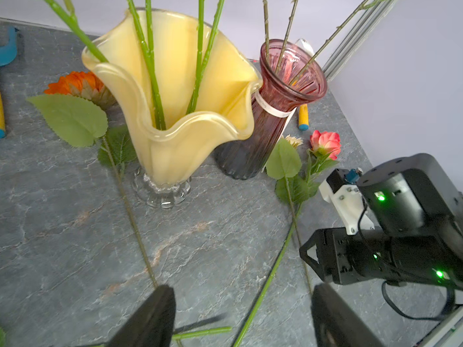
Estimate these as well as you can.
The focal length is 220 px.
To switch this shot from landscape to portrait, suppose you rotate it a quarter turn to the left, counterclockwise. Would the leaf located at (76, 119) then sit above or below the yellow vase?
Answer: below
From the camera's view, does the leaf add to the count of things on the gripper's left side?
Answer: yes
